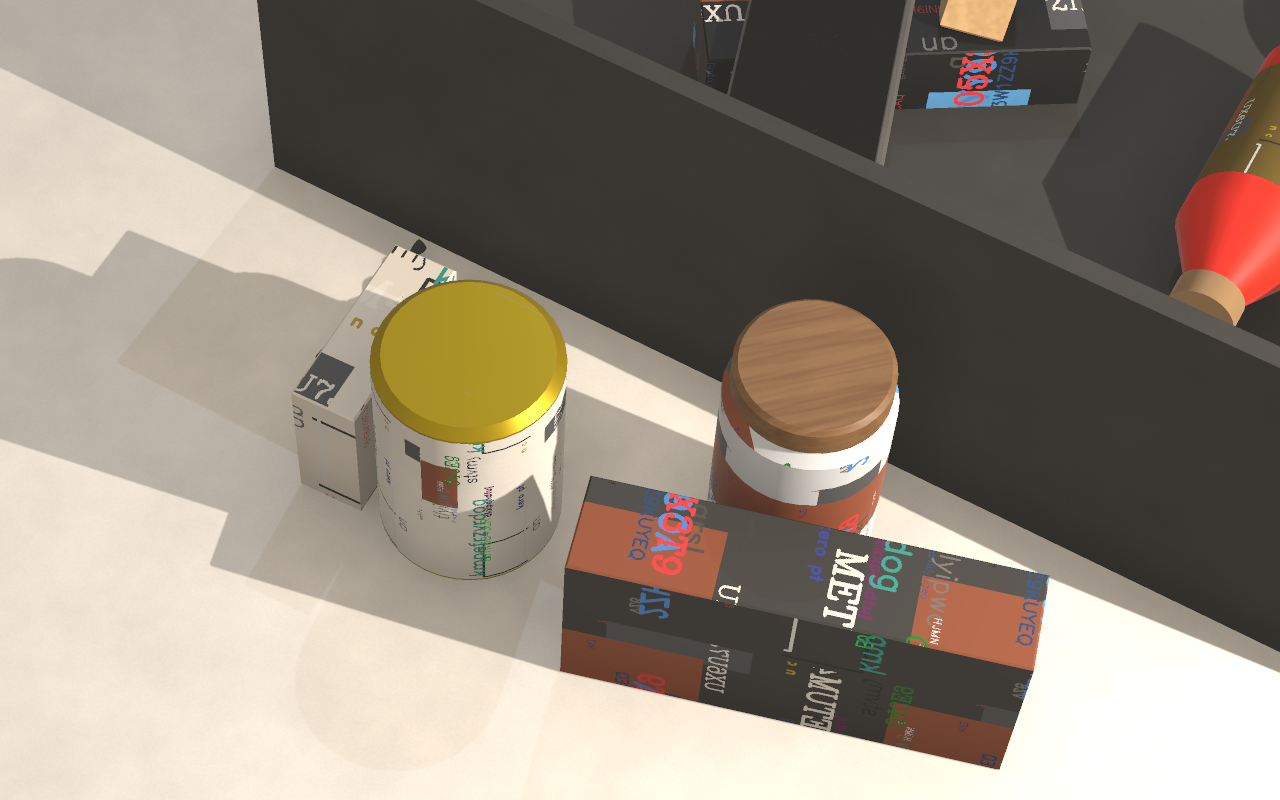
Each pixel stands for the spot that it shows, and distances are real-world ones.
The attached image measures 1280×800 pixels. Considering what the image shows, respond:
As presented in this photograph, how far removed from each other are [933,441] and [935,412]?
0.020 meters

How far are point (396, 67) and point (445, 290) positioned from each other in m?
0.114

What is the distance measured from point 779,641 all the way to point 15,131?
1.425 ft

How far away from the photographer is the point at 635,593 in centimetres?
101.8

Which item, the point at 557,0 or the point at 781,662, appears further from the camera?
the point at 557,0

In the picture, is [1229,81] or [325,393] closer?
[325,393]

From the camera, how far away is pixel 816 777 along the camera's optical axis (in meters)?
1.063

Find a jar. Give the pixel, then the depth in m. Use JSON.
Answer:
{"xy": [807, 416], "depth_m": 0.992}

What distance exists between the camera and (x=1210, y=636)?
1104mm

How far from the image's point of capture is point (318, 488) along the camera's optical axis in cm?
112.0

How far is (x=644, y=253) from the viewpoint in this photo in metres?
1.118

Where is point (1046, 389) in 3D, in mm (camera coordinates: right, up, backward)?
(155, 4, -1049)

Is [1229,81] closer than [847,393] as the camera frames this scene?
No

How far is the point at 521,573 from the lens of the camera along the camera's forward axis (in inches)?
43.56

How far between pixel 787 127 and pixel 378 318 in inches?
7.30

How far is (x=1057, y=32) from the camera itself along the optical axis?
4.008ft

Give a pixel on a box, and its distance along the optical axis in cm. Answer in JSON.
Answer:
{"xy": [799, 622], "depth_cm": 100.8}

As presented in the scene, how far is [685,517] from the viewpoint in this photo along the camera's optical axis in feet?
3.369

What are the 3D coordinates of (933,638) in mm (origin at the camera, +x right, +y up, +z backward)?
(107, -87, -1003)
